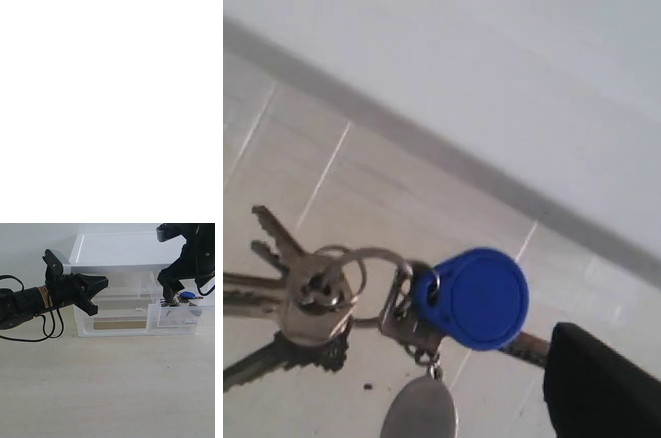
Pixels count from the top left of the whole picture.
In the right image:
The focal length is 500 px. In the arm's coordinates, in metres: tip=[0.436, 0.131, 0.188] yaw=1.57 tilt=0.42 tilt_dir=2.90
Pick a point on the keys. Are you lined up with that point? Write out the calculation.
Keys: at (396, 309)
Going straight down, the gripper lands at: (373, 329)
Error right in the image ~ 0.007 m
Error up in the image ~ 0.007 m
Image right, in the arm's axes = (cos(yaw), sin(yaw)) = (cos(1.57), sin(1.57)) = (0.001, 1.000)
Image up, in the arm's axes = (-sin(yaw), cos(yaw)) = (-1.000, 0.001)
Move = error right * image right + error up * image up = 0.007 * (0.001, 1.000) + 0.007 * (-1.000, 0.001) = (-0.007, 0.007) m
Target = tip + move = (0.436, 0.131) + (-0.007, 0.007) = (0.429, 0.138) m
Distance to move = sqrt((-0.007)**2 + 0.007**2) = 0.010 m
Lined up (within 0.02 m)? 0.010 < 0.02, so yes
